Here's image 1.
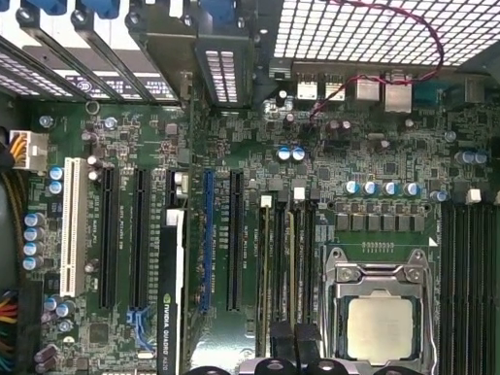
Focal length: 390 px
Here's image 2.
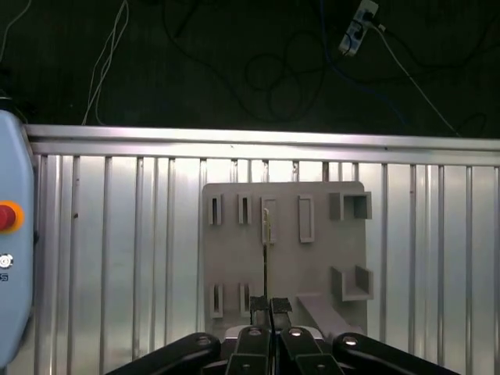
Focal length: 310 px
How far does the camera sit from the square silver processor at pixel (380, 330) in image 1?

Around 245 mm.

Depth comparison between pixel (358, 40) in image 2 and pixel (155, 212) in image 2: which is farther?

Pixel (358, 40) in image 2.

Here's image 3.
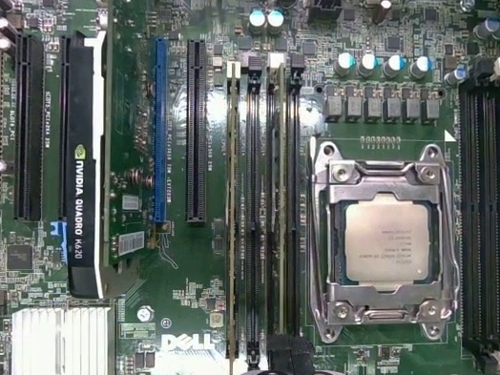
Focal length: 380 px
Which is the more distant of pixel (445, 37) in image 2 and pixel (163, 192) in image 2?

Pixel (445, 37) in image 2.

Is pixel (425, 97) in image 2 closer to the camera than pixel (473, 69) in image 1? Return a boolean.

False

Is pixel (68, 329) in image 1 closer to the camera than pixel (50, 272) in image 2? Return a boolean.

True

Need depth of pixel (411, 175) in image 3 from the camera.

Around 194 mm.

